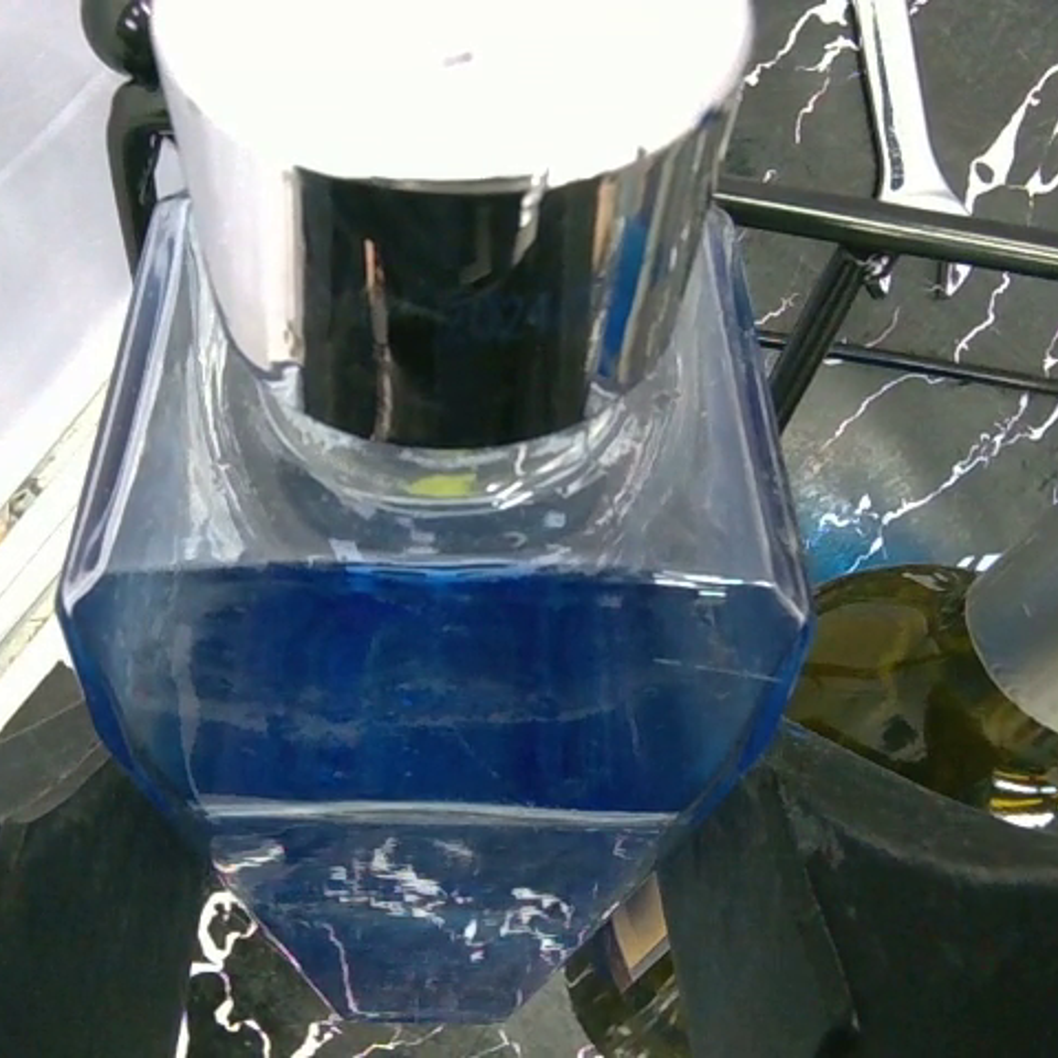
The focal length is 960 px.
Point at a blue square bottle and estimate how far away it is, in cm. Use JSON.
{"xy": [435, 706], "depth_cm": 7.5}
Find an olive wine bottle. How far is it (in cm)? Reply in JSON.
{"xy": [887, 666], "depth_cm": 14.7}
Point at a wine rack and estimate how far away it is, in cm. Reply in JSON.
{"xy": [986, 241], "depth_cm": 10.4}
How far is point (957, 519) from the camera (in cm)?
30.0
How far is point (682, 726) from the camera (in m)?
0.076
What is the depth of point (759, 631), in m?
0.072
